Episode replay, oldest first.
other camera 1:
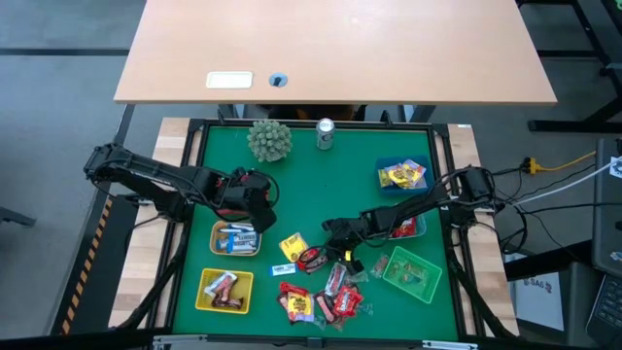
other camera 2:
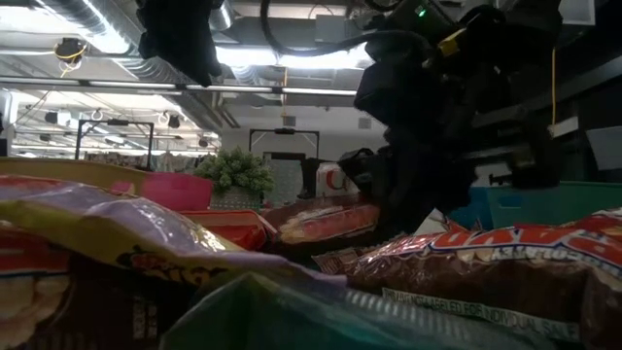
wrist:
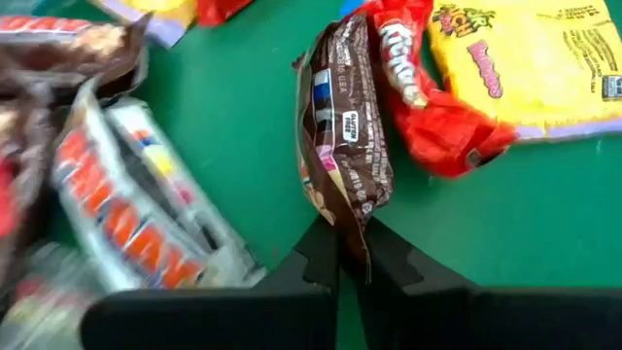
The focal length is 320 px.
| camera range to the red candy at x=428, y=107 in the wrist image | 9.8 cm |
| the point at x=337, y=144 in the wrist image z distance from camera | 8.8 cm |
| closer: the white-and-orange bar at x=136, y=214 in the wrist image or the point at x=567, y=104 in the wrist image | the white-and-orange bar at x=136, y=214 in the wrist image |
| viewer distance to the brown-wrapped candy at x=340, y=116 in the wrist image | 9.2 cm |
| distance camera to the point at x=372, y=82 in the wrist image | 10.0 cm |
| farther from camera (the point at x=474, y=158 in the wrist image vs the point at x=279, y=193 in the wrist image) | the point at x=279, y=193 in the wrist image |
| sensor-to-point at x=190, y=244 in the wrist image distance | 9.4 cm |
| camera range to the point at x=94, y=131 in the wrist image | 9.9 cm |
